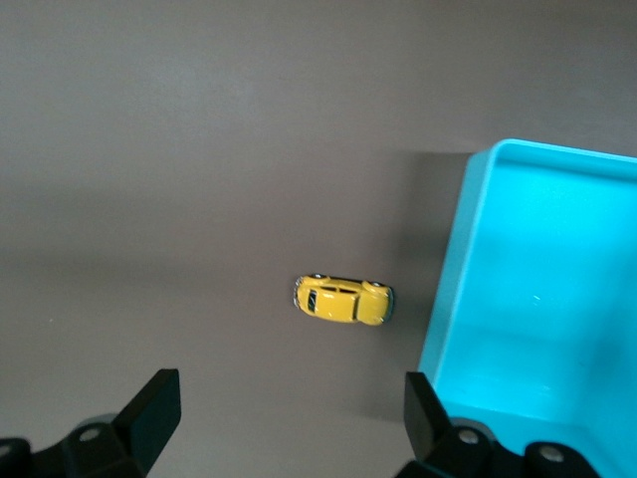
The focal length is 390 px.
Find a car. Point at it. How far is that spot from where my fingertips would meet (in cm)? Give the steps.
Where the fingertips would meet: pixel (295, 380), depth ≈ 16.4 cm
Car: pixel (342, 300), depth ≈ 42.3 cm
Ahead = object depth − fingertip depth = 42.3 − 16.4 = 25.9 cm
Right of the fingertips ≈ 3.5 cm
Down from the fingertips ≈ 0.6 cm
Distance = √(ahead² + right² + down²) = √(25.9² + 3.5² + 0.6²) = 26.1 cm
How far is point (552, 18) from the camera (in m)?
0.380
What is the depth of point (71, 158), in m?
0.451
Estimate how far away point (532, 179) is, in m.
0.408
